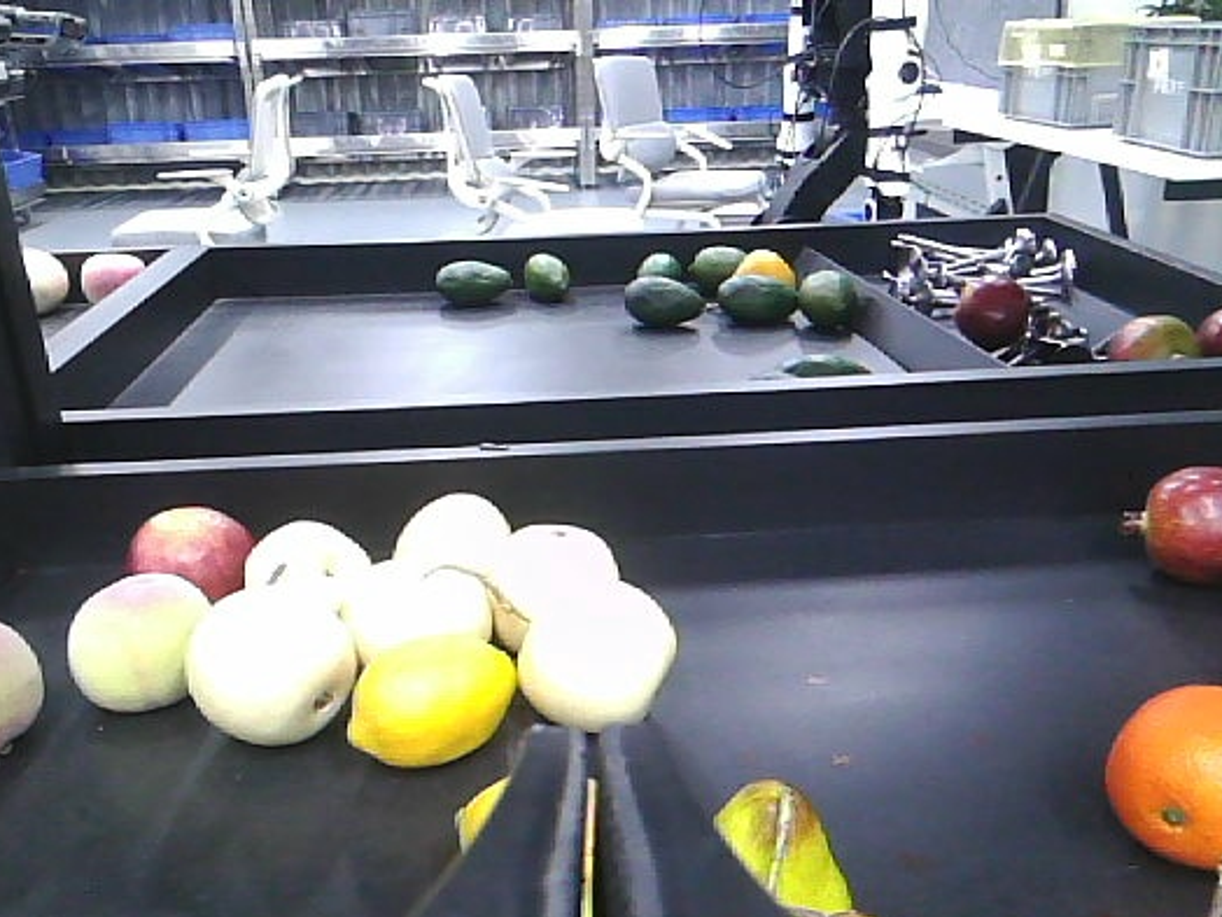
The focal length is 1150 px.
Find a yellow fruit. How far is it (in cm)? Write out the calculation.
Pixel: (430, 701)
Endpoints: (353, 701), (509, 701)
Apparent size = 509 - 353 = 156 px
Actual size ≈ 8.0 cm
Distance from the camera = focal length · actual size / apparent size = 1150 · 8.0 / 156 = 59.0 cm
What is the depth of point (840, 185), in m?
2.517
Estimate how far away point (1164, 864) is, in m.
0.509
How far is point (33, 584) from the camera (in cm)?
81.2
